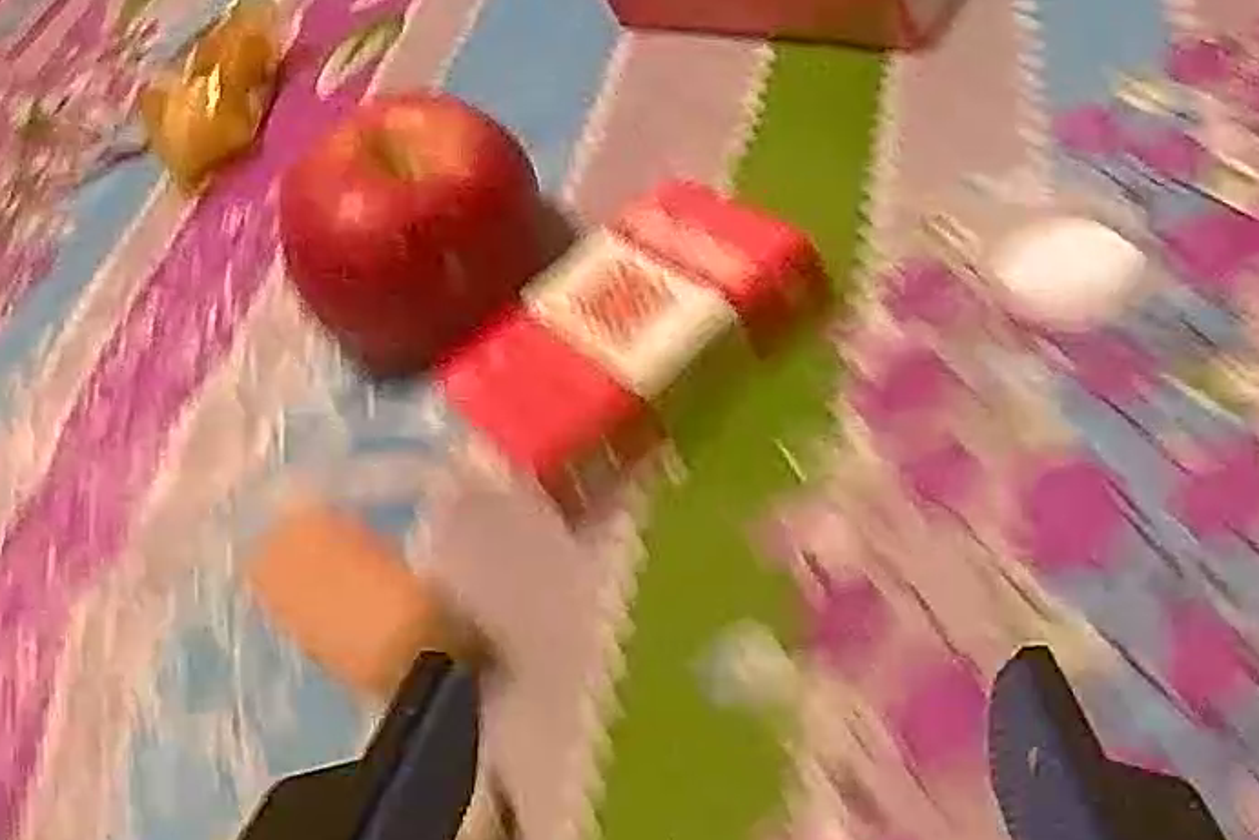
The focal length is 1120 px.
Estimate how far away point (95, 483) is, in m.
0.33
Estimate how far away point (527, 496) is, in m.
0.27
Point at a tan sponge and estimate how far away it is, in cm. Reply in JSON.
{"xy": [354, 585], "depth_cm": 22.6}
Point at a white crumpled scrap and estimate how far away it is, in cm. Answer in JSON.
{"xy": [1074, 266], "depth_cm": 25.7}
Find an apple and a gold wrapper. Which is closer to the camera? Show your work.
Apple: at (409, 221), depth ≈ 29.0 cm
Gold wrapper: at (217, 93), depth ≈ 43.5 cm
Compare the depths: 29.0 < 43.5
Closer to the camera: apple
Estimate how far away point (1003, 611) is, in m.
0.21
